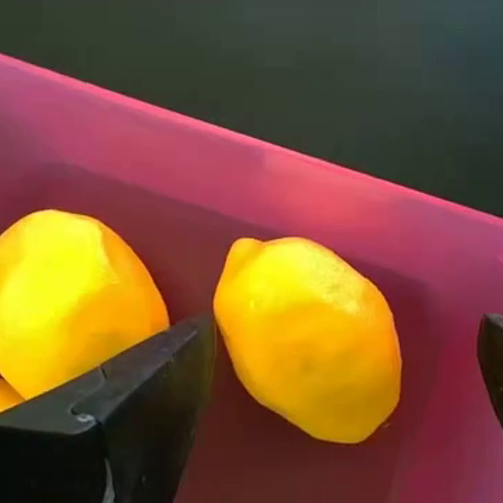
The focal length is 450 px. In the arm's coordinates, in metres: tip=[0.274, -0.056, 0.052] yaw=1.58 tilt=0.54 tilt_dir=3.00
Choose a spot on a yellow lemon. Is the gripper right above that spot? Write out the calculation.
Yellow lemon: pixel (309, 355)
Spot straight below the gripper: (325, 335)
Offset right in the picture ≈ -0.004 m
Offset up in the picture ≈ -0.005 m
Picture right, in the arm's axes = (cos(yaw), sin(yaw)) = (cos(1.58), sin(1.58)) = (-0.009, 1.000)
Picture up, in the arm's axes = (-sin(yaw), cos(yaw)) = (-1.000, -0.009)
Move = offset right * picture right + offset up * picture up = -0.004 * (-0.009, 1.000) + (-0.005) * (-1.000, -0.009) = (0.005, -0.004) m
Target = tip + move = (0.274, -0.056) + (0.005, -0.004) = (0.279, -0.060) m
Length of the move = sqrt(0.005^2 + (-0.004)^2) = 0.006 m
Lined up (within 0.02 m)? 0.006 < 0.02, so yes
